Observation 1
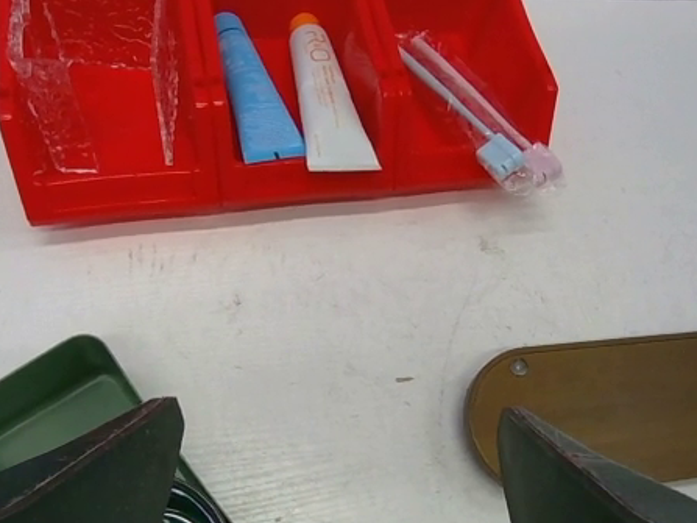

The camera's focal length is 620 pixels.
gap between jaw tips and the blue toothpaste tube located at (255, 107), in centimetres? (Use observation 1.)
33.1 centimetres.
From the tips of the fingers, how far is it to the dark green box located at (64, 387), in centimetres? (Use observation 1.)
27.7 centimetres.
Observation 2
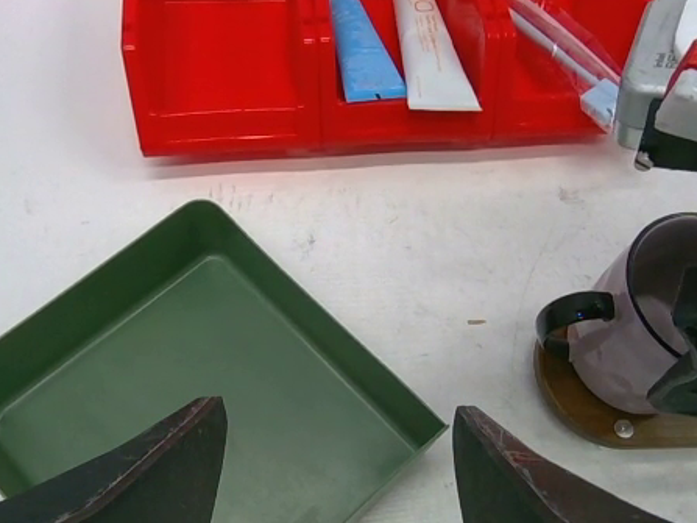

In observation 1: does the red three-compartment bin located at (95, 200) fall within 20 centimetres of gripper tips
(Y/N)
N.
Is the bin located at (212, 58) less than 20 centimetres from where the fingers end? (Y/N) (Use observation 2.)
N.
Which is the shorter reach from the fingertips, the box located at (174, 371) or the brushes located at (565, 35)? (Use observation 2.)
The box.
